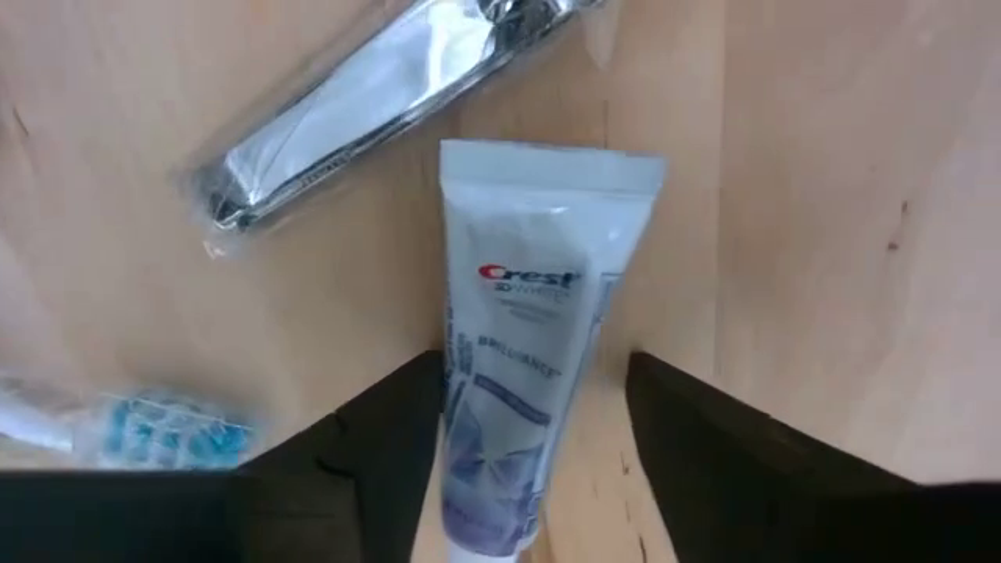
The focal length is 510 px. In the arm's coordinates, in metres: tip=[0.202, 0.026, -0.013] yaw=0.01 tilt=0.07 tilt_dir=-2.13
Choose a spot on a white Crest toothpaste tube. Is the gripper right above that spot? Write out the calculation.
White Crest toothpaste tube: at (538, 344)
Going straight down, the gripper lands at: (544, 370)
Error right in the image ≈ -0.003 m
Error up in the image ≈ 0.019 m
Image right, in the arm's axes = (cos(yaw), sin(yaw)) = (cos(0.01), sin(0.01)) = (1.000, 0.010)
Image up, in the arm's axes = (-sin(yaw), cos(yaw)) = (-0.010, 1.000)
Move = error right × image right + error up × image up = -0.003 × (1.000, 0.010) + 0.019 × (-0.010, 1.000) = (-0.003, 0.019) m
New position = tip + move = (0.202, 0.026) + (-0.003, 0.019) = (0.199, 0.045) m
Distance to move = √((-0.003)² + 0.019²) = 0.019 m
Lined up (within 0.02 m)? 0.019 < 0.02, so yes
